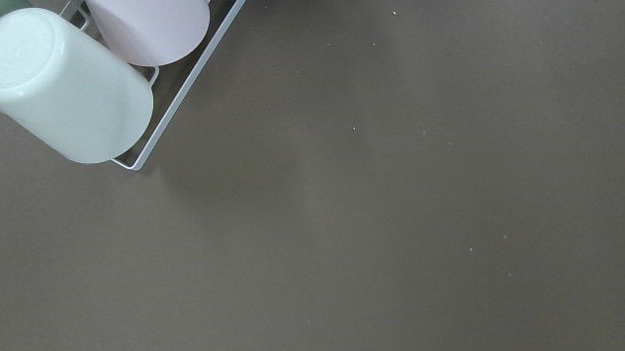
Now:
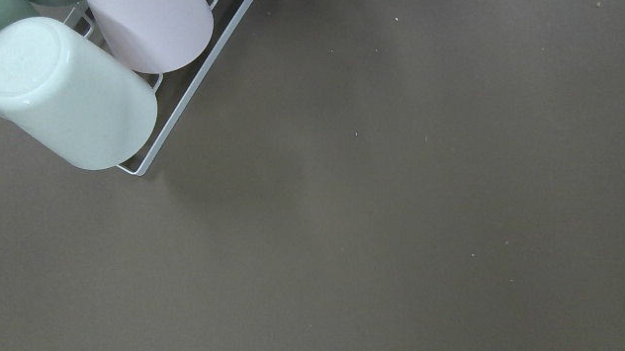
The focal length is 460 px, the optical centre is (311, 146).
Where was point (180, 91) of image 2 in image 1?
[177, 84]
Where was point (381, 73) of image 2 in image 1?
[378, 67]
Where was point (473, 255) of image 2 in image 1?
[471, 249]
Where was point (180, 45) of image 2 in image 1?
[176, 38]
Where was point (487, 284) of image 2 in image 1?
[484, 278]
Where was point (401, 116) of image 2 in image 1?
[399, 110]
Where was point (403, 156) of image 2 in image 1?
[401, 150]
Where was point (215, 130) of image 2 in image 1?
[211, 124]
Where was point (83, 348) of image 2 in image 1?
[79, 344]
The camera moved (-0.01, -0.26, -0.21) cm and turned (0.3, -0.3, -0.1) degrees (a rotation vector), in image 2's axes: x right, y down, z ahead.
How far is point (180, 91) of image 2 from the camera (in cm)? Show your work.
Same point in image 1: (177, 84)
Lens distortion: small
Without the rotation = (177, 84) rotated by (-0.3, 0.3, 0.1) degrees = (180, 86)
Shift in y = 86 − 91 = -5 px, too small to triangulate
Estimated depth ≈ 40.6 cm
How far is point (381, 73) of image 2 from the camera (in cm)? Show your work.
Same point in image 1: (378, 67)
Lens distortion: small
Without the rotation = (378, 67) rotated by (-0.3, 0.3, 0.1) degrees = (381, 70)
Shift in y = 70 − 73 = -3 px, too small to triangulate
Estimated depth ≈ 40.6 cm
